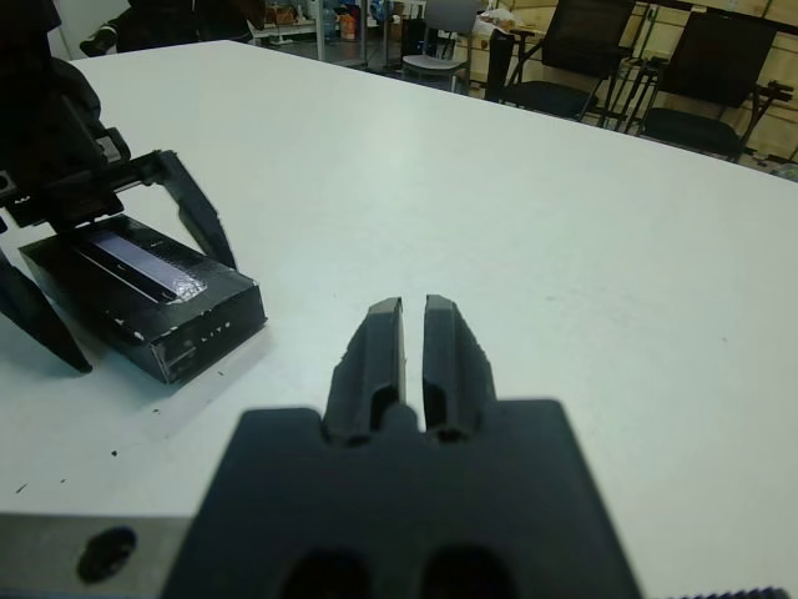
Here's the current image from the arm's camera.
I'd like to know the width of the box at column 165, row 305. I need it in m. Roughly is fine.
~0.06 metres
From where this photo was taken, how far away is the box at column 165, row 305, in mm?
~160 millimetres
